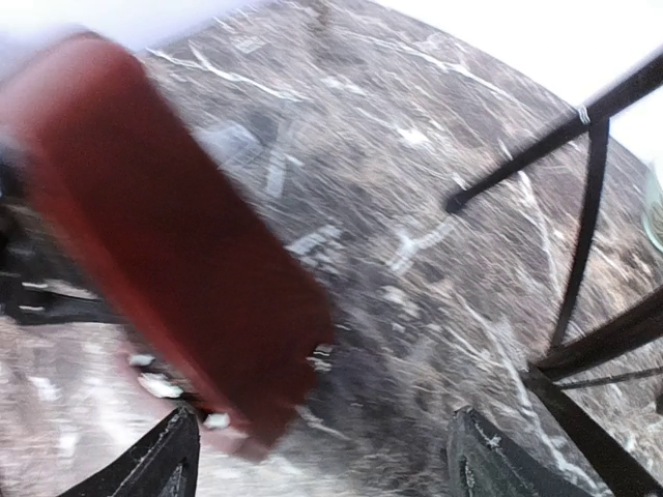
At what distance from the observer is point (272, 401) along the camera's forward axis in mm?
145

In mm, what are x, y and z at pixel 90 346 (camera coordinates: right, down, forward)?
(-167, 70, 213)

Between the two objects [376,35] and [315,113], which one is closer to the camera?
[315,113]

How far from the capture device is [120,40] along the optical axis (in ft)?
1.361

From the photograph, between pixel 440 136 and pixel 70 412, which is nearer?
pixel 70 412

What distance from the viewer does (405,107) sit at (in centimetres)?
33.4

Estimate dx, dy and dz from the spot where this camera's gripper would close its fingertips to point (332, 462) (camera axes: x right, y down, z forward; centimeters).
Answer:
(0.5, 7.1, 8.7)

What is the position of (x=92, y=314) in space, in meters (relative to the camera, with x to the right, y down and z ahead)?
(-0.124, 0.035, 0.162)

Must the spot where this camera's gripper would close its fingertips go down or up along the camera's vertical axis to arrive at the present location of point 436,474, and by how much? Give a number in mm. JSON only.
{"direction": "down", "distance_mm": 81}

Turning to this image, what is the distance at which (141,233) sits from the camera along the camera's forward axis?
0.199ft

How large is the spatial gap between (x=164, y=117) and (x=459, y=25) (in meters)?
0.550

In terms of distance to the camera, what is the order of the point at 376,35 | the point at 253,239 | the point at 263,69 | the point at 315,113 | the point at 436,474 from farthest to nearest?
1. the point at 376,35
2. the point at 263,69
3. the point at 315,113
4. the point at 436,474
5. the point at 253,239

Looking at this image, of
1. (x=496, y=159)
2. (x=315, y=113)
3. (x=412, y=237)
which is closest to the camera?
(x=412, y=237)

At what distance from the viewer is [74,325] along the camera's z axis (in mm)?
220

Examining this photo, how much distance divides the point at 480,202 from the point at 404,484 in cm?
21.8

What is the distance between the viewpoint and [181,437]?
3.28 inches

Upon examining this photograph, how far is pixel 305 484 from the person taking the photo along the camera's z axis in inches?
6.83

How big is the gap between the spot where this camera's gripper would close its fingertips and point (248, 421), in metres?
0.051

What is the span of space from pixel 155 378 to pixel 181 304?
0.082m

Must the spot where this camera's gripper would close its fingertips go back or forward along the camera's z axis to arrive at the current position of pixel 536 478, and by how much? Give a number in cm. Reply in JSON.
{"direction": "back", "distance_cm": 4.1}

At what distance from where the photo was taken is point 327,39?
412 millimetres

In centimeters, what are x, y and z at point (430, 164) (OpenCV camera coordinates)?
(9.4, -7.4, 29.4)

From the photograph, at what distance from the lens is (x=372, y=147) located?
0.303m

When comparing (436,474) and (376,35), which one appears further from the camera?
(376,35)

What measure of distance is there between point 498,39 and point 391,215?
36.7 centimetres

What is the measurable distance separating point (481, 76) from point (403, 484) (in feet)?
1.416

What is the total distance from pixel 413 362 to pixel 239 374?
135mm
